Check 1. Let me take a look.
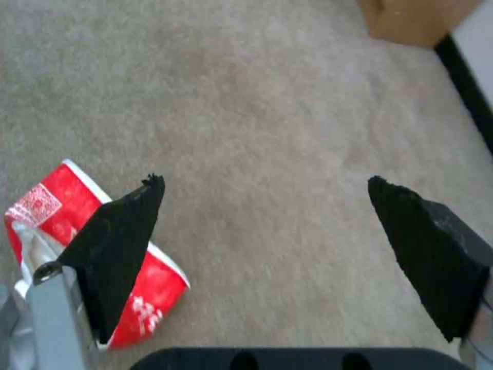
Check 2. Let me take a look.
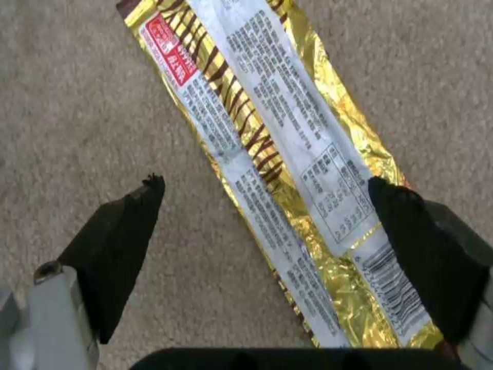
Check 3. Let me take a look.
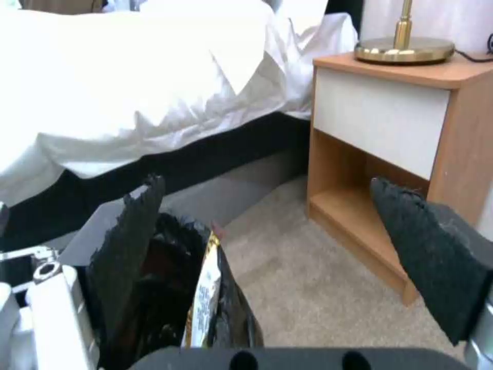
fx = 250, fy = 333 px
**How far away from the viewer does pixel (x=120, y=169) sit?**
Roughly 64.0 centimetres

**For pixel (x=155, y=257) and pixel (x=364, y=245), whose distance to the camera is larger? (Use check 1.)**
Pixel (x=364, y=245)

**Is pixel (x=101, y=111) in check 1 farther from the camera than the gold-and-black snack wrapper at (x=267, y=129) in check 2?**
Yes

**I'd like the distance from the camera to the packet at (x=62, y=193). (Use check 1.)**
Roughly 24.5 centimetres

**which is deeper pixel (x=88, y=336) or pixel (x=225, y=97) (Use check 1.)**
Pixel (x=225, y=97)

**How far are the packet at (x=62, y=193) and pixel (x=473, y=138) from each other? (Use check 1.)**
Roughly 87.8 centimetres

